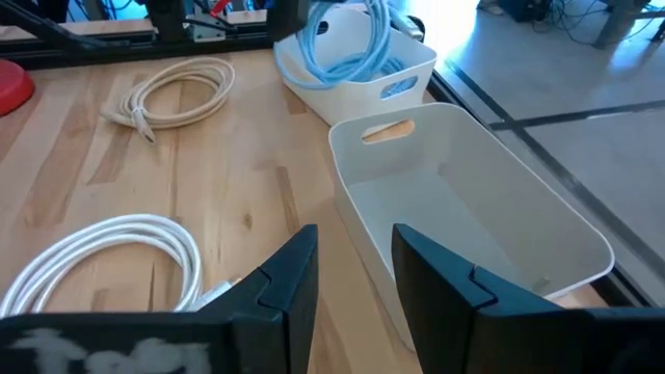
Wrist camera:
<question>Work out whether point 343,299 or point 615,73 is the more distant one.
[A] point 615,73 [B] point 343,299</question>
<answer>A</answer>
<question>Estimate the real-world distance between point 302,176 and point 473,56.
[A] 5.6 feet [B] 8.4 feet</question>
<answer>B</answer>
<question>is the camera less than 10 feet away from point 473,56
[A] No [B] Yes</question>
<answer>B</answer>
